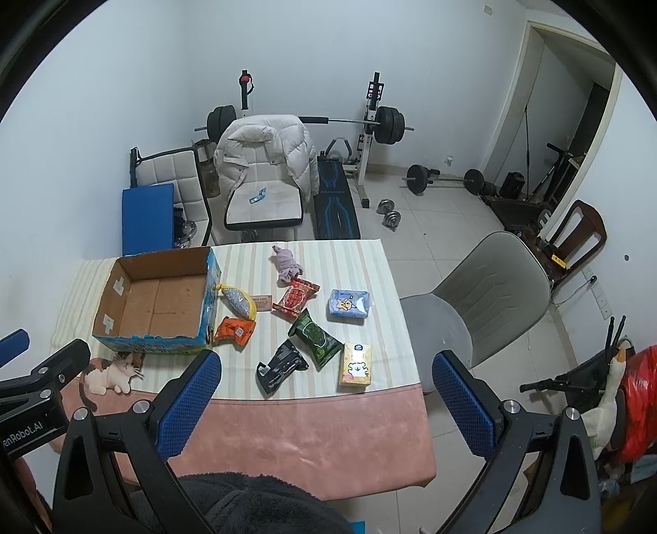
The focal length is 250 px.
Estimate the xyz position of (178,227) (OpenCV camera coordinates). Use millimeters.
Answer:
(-785, -269, 1165)

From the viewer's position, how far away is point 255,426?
0.466 metres

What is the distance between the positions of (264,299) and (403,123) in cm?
171.3

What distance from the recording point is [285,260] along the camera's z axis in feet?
2.287

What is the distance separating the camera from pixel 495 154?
6.935 ft

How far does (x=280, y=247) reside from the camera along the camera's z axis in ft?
2.513

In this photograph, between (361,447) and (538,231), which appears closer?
(361,447)

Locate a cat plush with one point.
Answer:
(110,371)

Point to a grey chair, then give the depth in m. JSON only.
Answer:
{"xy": [476, 304], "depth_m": 0.900}

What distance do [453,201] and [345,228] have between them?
136.8cm

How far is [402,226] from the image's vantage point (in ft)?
6.400

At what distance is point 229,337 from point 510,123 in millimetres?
3052

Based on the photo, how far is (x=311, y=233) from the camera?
1.802 m

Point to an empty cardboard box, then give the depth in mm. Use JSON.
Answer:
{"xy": [158, 304], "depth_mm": 605}

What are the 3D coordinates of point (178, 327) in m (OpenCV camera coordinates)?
(-0.388, 0.128, 0.575)

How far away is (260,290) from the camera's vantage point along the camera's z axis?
2.200 ft

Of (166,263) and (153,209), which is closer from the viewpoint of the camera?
(166,263)

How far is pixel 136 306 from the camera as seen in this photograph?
1.940ft

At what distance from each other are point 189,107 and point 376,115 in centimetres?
149.7

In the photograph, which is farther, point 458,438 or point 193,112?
point 193,112

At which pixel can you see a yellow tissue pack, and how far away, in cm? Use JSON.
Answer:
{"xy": [356, 365], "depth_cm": 52.5}
